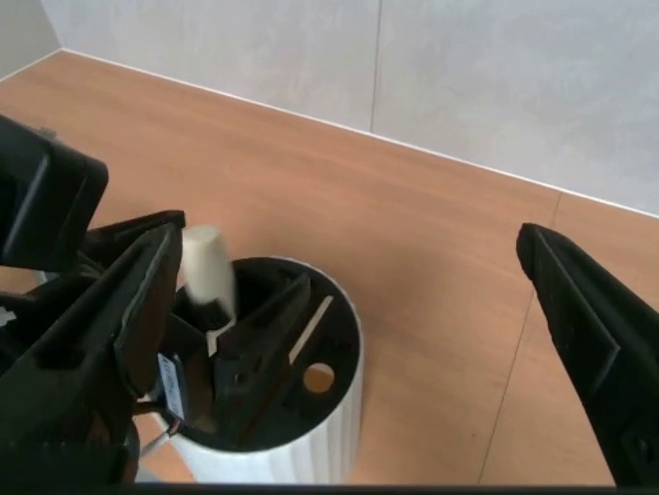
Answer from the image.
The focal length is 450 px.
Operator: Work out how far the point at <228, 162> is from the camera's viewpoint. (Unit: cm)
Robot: 79.7 centimeters
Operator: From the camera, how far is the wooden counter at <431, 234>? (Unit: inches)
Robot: 25.8 inches
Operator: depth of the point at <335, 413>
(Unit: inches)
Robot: 10.9 inches
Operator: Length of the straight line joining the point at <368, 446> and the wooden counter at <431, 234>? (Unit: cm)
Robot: 31.7 centimeters
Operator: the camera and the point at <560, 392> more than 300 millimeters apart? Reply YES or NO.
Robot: YES
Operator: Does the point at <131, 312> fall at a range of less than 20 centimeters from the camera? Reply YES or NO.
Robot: YES
